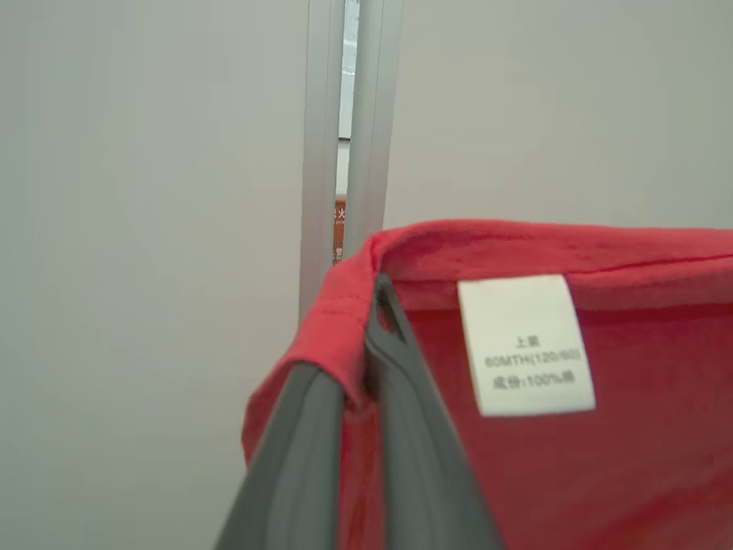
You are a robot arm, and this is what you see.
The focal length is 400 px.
1. Compare the depth of the point at column 78, row 451 and the point at column 180, row 68; which is closer to the camera?
The point at column 180, row 68, I think.
2. Find the distance between the point at column 262, row 67 and the camera.
Roughly 327 mm from the viewpoint.
3. From the camera, how far is the point at column 730, row 147?
Roughly 487 mm.
4. Estimate depth: the point at column 175, row 36.
Its depth is about 302 mm.
5. How far does the point at column 234, row 177 lie from the point of view of this shot?
About 345 mm.
6. Report the depth value at the point at column 376, row 162.
387 mm or so.
7. I'm wondering how far the point at column 262, row 67 is from the point at column 376, row 162.
Approximately 133 mm.
8. How much is the distance from the point at column 78, row 451 to the point at column 175, row 36?
Around 388 mm.
